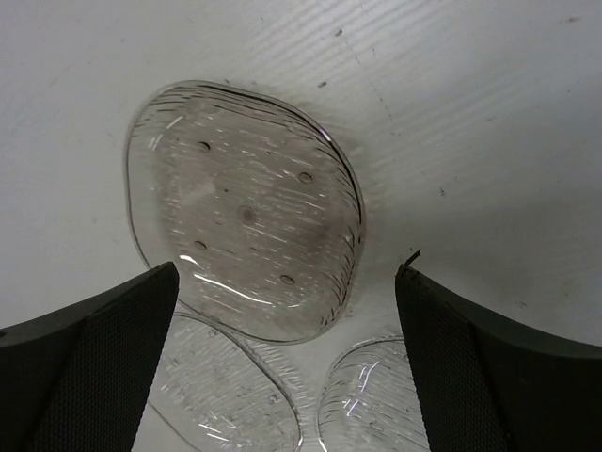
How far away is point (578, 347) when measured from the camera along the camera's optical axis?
0.069 m

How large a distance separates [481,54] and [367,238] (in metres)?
0.094

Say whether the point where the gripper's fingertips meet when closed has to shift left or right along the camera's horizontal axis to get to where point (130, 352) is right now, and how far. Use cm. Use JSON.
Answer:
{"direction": "left", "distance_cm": 4.4}

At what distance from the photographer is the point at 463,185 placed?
16.0 centimetres

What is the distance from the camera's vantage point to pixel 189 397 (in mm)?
317

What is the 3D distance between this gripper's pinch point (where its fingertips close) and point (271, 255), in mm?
70

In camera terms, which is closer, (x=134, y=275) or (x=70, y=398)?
(x=70, y=398)

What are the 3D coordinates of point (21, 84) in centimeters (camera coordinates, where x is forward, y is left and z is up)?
(24.5, 18.8, 9.9)

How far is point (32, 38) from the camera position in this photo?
8.84 inches

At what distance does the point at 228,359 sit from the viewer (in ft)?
0.899

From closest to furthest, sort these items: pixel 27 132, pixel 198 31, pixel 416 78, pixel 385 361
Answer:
pixel 416 78 → pixel 198 31 → pixel 385 361 → pixel 27 132

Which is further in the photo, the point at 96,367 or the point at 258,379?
the point at 258,379

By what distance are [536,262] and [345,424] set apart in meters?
0.164

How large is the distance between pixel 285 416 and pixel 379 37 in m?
0.254

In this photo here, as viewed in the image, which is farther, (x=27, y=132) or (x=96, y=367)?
(x=27, y=132)

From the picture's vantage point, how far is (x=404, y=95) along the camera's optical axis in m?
0.155

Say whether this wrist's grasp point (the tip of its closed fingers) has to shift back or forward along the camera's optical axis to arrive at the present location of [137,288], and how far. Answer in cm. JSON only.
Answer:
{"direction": "back", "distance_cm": 3.7}

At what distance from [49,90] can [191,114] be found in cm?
11.3

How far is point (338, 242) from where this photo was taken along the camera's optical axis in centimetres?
19.6

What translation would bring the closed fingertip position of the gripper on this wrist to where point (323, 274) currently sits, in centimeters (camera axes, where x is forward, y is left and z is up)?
(5.9, -1.9, -0.8)

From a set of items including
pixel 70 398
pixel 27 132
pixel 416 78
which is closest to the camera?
pixel 70 398

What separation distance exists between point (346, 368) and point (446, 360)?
140 mm

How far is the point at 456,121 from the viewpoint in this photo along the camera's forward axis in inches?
5.95

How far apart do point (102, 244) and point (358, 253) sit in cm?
20.1

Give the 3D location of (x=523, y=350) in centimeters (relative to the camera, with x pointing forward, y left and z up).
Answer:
(6.6, -4.0, -2.2)

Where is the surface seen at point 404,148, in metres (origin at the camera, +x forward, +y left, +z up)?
(0.164, -0.046, 0.037)

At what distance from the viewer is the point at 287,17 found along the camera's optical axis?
0.530ft
